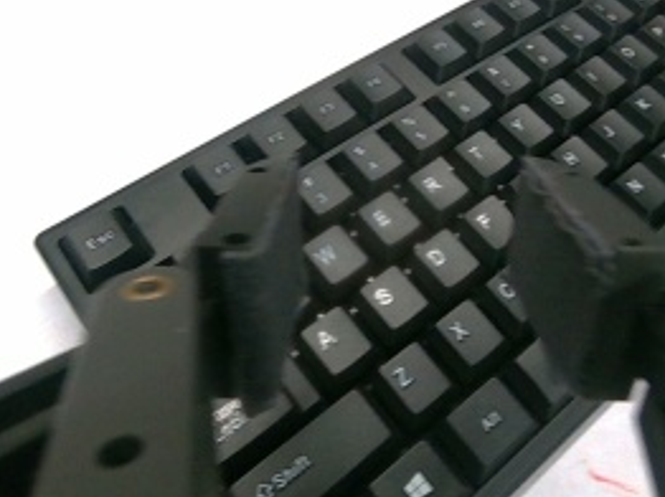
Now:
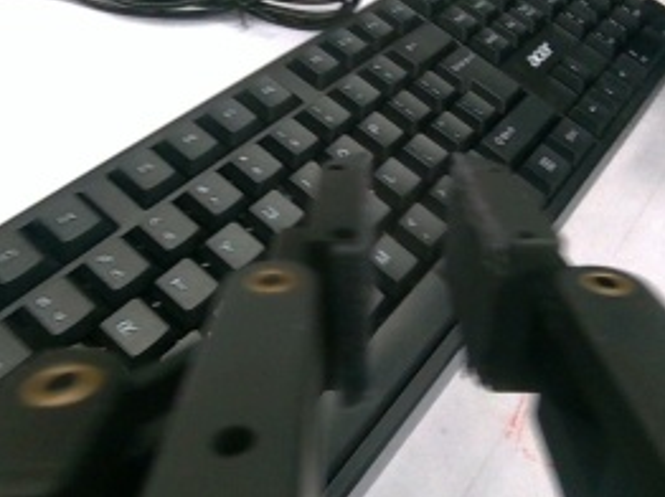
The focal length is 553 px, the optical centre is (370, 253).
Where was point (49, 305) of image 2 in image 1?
[367, 153]
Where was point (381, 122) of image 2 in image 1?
out of view
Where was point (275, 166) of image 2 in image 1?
[563, 55]
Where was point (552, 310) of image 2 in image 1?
on the gripper
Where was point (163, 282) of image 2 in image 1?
[465, 148]
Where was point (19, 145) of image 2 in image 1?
[311, 24]
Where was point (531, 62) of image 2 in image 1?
out of view
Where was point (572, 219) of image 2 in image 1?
out of view
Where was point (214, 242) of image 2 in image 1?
[509, 118]
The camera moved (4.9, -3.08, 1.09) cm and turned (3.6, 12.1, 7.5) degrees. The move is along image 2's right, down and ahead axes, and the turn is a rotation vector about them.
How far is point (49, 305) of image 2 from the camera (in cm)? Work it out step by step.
Same point in image 1: (367, 153)
Lens distortion: small
Corrected for the turn = (367, 153) rotated by (-3.6, -12.1, -7.5) degrees = (238, 195)
Disparity in x = 238 - 49 = 189 px
Pixels from centre = 238 - 370 = -132 px
Depth = (focal length * move right - pixels from centre * move ahead) / disparity = (553 * 4.9 - (-132) * 1.09) / 189 = (2709.7 - (-143.88)) / 189 = 2853.58 / 189 = 15.1 cm
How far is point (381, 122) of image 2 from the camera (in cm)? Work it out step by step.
Same point in image 1: out of view, so can't triangulate
Depth ≈ 21.2 cm
